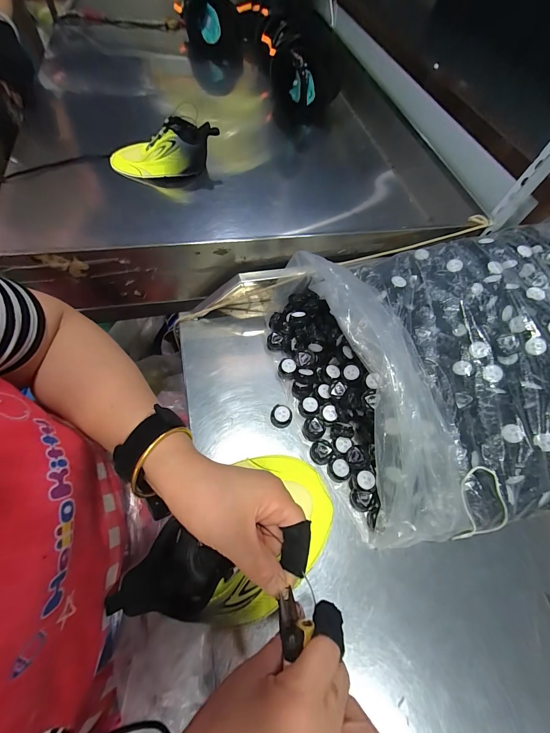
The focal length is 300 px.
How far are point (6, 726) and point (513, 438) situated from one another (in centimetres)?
44.4

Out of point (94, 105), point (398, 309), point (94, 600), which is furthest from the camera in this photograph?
point (94, 105)

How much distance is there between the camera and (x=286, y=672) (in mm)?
201

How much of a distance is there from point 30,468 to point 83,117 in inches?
56.83

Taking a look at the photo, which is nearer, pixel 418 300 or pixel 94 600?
pixel 94 600

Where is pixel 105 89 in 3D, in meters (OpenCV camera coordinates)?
(-0.589, -0.968, 1.007)

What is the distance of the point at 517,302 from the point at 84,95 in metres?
1.474

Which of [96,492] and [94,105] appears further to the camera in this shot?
[94,105]

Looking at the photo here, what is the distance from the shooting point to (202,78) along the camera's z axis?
0.958 m

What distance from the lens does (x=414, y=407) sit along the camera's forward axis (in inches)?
13.49

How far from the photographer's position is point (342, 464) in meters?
0.376

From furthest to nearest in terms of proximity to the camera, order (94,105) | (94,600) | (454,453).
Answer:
(94,105) > (454,453) > (94,600)

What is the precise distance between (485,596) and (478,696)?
80 mm

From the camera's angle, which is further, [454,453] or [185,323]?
[185,323]

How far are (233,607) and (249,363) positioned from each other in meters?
0.270

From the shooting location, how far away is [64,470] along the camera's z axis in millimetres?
229

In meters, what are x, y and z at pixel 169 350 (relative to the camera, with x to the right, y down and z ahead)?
(-0.390, -0.068, 1.147)

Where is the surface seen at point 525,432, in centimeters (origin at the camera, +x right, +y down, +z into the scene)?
(27.4, 7.0, 33.0)

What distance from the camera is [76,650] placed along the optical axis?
237 mm

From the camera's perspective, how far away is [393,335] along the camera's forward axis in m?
0.341

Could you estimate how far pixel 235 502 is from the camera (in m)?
0.234

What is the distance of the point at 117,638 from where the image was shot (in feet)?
1.003

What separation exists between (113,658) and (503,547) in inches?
16.38
